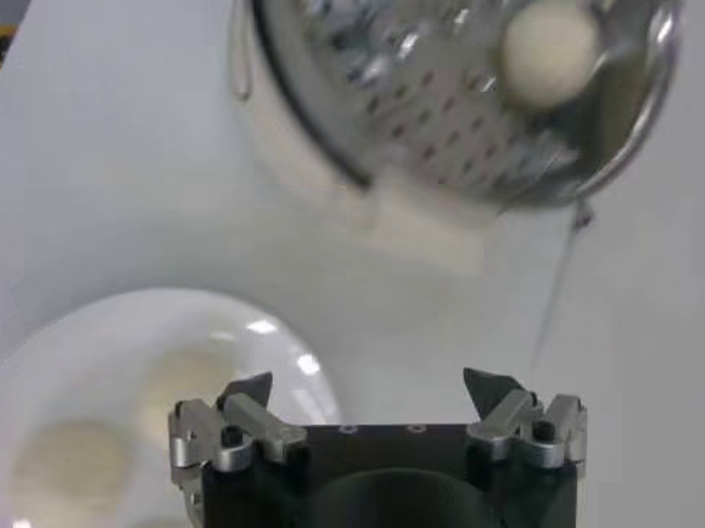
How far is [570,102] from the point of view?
1.199ft

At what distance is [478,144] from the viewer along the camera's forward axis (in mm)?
358

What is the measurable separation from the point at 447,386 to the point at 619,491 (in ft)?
1.05

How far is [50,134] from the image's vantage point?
37.2 cm

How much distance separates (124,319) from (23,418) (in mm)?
103

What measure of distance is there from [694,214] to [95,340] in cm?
76.0

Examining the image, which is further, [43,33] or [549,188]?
[43,33]

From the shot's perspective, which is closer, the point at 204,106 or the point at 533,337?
the point at 204,106

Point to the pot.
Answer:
[463,99]

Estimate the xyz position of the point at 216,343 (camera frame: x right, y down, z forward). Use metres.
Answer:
(-0.119, 0.070, 0.411)

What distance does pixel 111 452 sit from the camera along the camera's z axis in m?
0.38

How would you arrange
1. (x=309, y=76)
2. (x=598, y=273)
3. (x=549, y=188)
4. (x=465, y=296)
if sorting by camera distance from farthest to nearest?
1. (x=598, y=273)
2. (x=465, y=296)
3. (x=549, y=188)
4. (x=309, y=76)

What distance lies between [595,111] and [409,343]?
0.27m

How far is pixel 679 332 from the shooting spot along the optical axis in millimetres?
659

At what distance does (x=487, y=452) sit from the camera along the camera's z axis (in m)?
0.15

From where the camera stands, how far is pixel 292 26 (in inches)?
11.43

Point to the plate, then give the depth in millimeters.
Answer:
(117, 388), 384 millimeters

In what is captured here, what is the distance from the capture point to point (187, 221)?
411 millimetres

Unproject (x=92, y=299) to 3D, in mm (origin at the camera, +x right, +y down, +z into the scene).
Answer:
(-212, 29, 382)
